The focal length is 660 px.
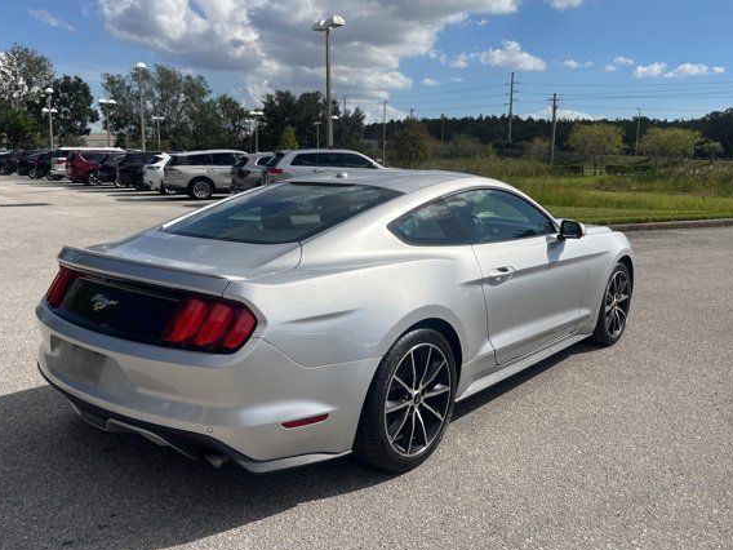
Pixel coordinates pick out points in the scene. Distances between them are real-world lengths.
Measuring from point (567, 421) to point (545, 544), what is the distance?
4.49 ft

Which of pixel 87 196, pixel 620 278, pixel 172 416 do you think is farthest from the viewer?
pixel 87 196

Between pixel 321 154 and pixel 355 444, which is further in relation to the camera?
pixel 321 154

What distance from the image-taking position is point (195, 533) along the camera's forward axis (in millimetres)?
2784

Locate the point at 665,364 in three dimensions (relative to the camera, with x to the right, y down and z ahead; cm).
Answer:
(232, 70, 510)

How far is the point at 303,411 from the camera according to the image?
284 centimetres

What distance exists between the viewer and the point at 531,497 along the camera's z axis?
10.2 ft

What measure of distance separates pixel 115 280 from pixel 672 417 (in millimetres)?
3319

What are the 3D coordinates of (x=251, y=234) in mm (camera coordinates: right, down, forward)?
(-620, -219, 3560)

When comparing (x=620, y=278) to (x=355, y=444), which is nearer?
(x=355, y=444)

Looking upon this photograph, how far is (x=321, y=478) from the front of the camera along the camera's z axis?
10.8ft

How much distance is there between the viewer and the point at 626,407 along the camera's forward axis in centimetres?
423

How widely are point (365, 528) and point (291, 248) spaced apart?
1313 millimetres

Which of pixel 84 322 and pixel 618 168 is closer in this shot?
pixel 84 322

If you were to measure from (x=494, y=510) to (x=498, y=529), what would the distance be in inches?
6.2

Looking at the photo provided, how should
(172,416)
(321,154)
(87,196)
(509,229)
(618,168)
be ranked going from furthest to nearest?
(618,168)
(87,196)
(321,154)
(509,229)
(172,416)

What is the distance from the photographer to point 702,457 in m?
3.53

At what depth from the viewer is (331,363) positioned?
2.89m

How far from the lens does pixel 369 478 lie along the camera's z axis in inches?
130

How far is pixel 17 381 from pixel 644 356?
4649 millimetres

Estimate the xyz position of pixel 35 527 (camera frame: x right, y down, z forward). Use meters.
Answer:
(-1.38, 1.05, 2.79)

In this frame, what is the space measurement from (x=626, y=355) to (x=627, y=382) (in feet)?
2.24

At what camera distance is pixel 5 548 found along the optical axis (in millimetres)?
2650
